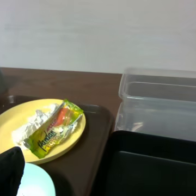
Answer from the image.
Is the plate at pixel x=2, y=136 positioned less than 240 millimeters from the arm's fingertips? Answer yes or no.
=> No.
